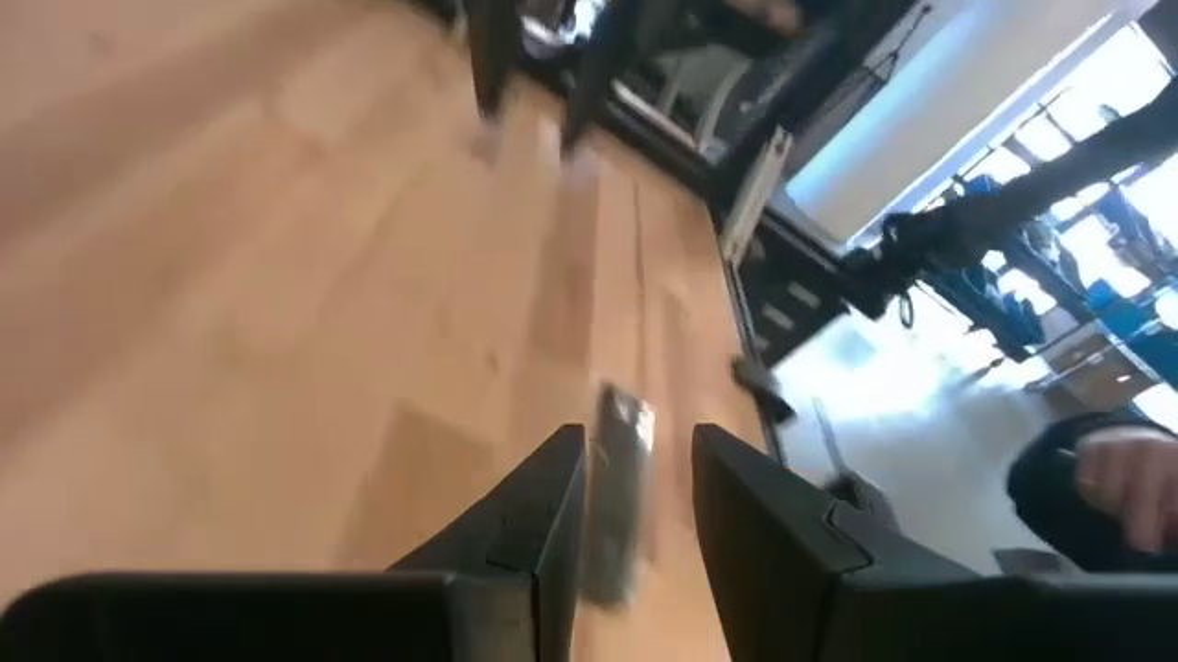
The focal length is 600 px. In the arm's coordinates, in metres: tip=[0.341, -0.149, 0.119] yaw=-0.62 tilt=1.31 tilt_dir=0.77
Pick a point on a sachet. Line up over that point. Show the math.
Sachet: at (617, 482)
Where the gripper would land: below the picture
Gap right in the picture ≈ 0.087 m
Gap up in the picture ≈ 0.110 m
Picture right, in the arm's axes = (cos(yaw), sin(yaw)) = (cos(-0.62), sin(-0.62)) = (0.814, -0.581)
Picture up, in the arm's axes = (-sin(yaw), cos(yaw)) = (0.581, 0.814)
Move = gap right · picture right + gap up · picture up = 0.087 · (0.814, -0.581) + 0.110 · (0.581, 0.814) = (0.135, 0.039) m
Target = tip + move = (0.341, -0.149) + (0.135, 0.039) = (0.476, -0.110) m
Length of the move = √(0.135² + 0.039²) = 0.141 m
Lined up already (within 0.02 m)? 0.141 ≥ 0.02, so no
